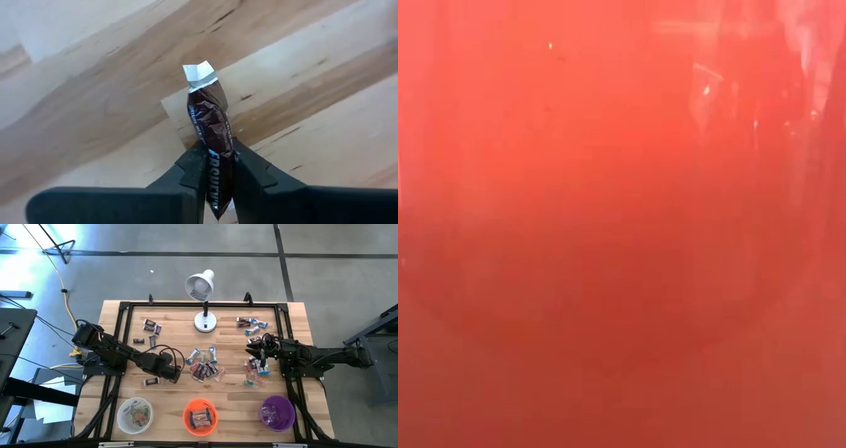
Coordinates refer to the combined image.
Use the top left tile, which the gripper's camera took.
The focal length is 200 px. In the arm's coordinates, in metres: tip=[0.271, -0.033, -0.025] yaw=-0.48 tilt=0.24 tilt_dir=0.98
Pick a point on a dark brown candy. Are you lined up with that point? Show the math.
Dark brown candy: at (211, 133)
Spot straight below the gripper: (219, 149)
Error right in the image ≈ -0.006 m
Error up in the image ≈ 0.014 m
Image right, in the arm's axes = (cos(yaw), sin(yaw)) = (cos(-0.48), sin(-0.48)) = (0.887, -0.462)
Image up, in the arm's axes = (-sin(yaw), cos(yaw)) = (0.462, 0.887)
Move = error right × image right + error up × image up = -0.006 × (0.887, -0.462) + 0.014 × (0.462, 0.887) = (0.001, 0.015) m
Goal = tip + move = (0.271, -0.033) + (0.001, 0.015) = (0.272, -0.018) m
Length of the move = √(0.001² + 0.015²) = 0.015 m
Lined up (within 0.02 m)? 0.015 < 0.02, so yes
